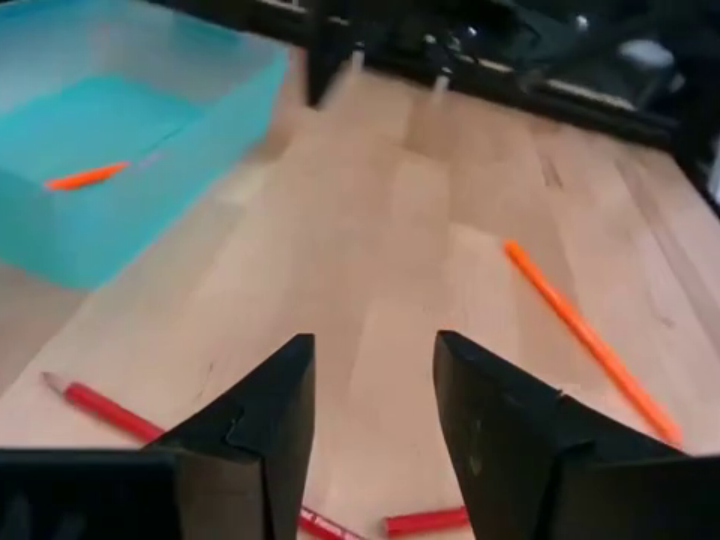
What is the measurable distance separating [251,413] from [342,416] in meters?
0.162

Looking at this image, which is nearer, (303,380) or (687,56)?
(303,380)

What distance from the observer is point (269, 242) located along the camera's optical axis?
30.1cm

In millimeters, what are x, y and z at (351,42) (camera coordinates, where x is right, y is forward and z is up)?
(-4, 227, 106)

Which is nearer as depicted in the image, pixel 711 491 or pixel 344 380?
pixel 711 491

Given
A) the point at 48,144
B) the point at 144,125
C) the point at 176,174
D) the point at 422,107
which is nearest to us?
the point at 176,174

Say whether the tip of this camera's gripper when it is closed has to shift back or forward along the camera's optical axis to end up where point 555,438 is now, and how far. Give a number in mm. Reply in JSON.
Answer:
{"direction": "back", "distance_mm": 46}

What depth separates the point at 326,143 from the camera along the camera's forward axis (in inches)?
16.63

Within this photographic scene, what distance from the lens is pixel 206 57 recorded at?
396 mm

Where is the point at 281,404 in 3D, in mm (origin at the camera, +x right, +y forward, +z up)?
(-12, 72, -20)

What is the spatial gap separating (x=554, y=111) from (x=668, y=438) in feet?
1.524

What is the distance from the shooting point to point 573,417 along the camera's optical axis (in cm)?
7.0

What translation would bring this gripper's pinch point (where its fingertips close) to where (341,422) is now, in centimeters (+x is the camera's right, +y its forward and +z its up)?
(-1.0, 11.1, -4.9)

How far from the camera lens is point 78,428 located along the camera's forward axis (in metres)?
0.182

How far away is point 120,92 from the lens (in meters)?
0.390

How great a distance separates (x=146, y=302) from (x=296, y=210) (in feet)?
0.424

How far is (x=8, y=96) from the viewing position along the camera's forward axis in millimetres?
335

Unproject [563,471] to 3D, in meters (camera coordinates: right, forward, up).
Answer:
(0.023, 0.057, -0.023)

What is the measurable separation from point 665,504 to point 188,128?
0.867 ft

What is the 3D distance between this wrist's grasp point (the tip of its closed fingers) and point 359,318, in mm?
164

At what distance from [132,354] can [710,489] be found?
22.0cm

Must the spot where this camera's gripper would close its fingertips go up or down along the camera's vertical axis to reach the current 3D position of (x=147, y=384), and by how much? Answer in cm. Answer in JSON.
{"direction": "down", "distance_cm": 3.0}

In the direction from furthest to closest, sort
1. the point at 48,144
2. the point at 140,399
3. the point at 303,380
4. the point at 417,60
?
1. the point at 417,60
2. the point at 48,144
3. the point at 140,399
4. the point at 303,380

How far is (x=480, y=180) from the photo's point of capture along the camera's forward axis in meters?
0.451

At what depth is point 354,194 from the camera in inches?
14.71

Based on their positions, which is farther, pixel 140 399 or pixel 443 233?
pixel 443 233

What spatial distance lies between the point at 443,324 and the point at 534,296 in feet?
0.279
